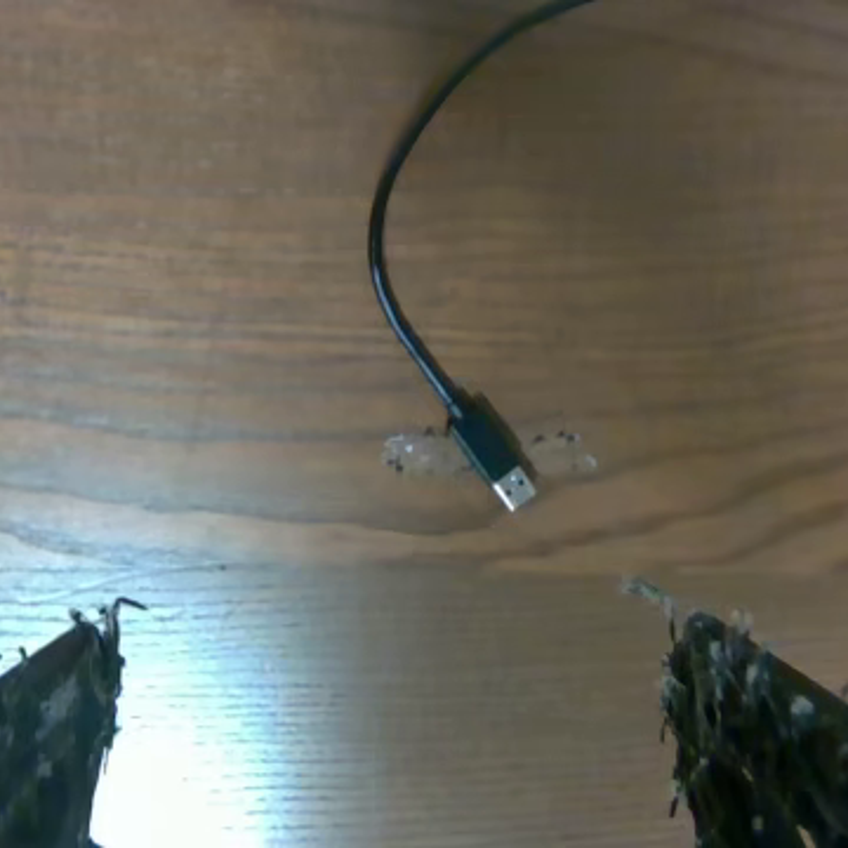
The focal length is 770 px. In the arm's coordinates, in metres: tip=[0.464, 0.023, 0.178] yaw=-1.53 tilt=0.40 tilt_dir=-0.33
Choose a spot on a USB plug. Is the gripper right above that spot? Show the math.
USB plug: pixel (479, 432)
Going straight down, the gripper lands at: (295, 486)
Gap right in the image ~ 0.066 m
Gap up in the image ~ 0.020 m
Image right, in the arm's axes = (cos(yaw), sin(yaw)) = (cos(-1.53), sin(-1.53)) = (0.041, -0.999)
Image up, in the arm's axes = (-sin(yaw), cos(yaw)) = (0.999, 0.041)
Move = gap right * image right + gap up * image up = 0.066 * (0.041, -0.999) + 0.020 * (0.999, 0.041) = (0.023, -0.065) m
Goal = tip + move = (0.464, 0.023) + (0.023, -0.065) = (0.487, -0.042) m
Length of the move = sqrt(0.023**2 + (-0.065)**2) = 0.069 m
Lined up (within 0.02 m)? 0.069 >= 0.02, so no
